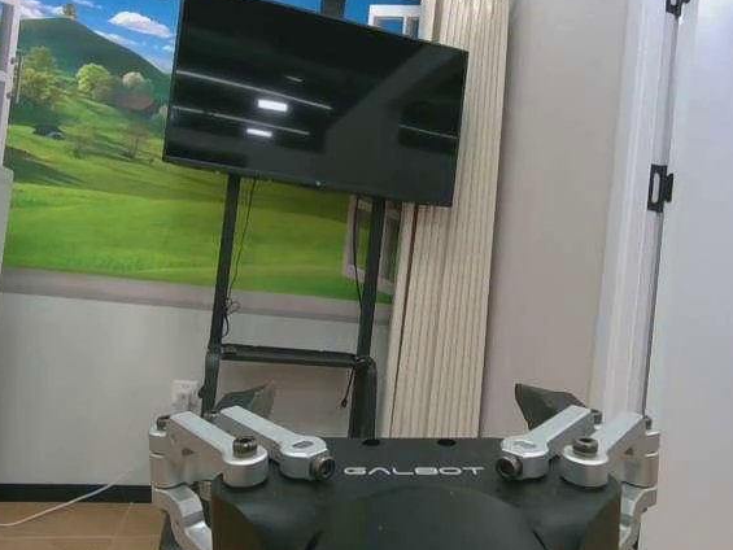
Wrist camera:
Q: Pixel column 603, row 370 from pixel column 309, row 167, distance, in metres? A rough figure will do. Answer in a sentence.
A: The direct distance between pixel column 603, row 370 and pixel column 309, row 167 works out to 1.06 m.
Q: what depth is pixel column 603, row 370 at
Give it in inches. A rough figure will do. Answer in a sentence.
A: Pixel column 603, row 370 is at a depth of 52 in.
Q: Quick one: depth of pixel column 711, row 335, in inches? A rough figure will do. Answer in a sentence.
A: Pixel column 711, row 335 is at a depth of 54 in.
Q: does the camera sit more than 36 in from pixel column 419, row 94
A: yes
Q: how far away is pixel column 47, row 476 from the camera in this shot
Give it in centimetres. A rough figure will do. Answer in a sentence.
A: The estimated depth of pixel column 47, row 476 from the camera is 170 cm.
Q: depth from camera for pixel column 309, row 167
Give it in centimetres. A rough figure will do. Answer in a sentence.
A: The distance between the lens and pixel column 309, row 167 is 165 cm.
